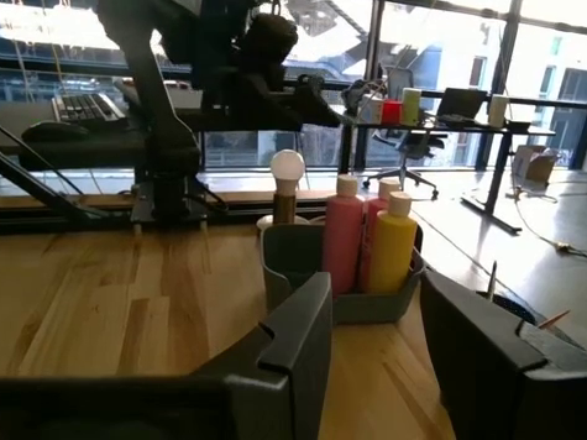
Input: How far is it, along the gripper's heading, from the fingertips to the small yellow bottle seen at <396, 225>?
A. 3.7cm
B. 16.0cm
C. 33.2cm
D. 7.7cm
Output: C
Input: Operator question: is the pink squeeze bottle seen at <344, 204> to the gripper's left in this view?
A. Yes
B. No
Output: A
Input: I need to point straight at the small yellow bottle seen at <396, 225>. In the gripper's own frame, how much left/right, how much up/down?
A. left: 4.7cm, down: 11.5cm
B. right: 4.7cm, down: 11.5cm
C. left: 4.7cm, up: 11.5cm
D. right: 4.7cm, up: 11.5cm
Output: B
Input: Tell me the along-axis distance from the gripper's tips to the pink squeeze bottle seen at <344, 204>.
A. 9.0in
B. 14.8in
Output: B
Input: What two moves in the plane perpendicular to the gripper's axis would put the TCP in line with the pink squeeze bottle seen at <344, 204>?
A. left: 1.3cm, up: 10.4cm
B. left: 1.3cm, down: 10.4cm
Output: B
